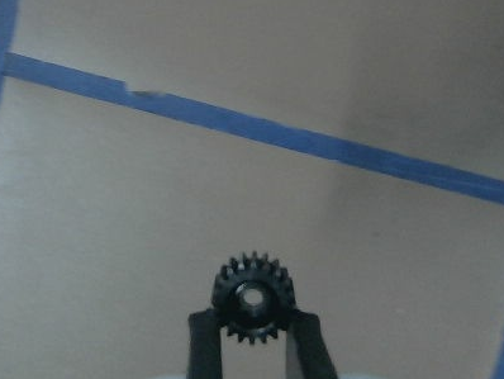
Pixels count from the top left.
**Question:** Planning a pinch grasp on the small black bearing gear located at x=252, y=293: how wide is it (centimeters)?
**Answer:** 2.1 centimeters

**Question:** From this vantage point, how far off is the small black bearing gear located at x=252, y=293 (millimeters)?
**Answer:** 155 millimeters

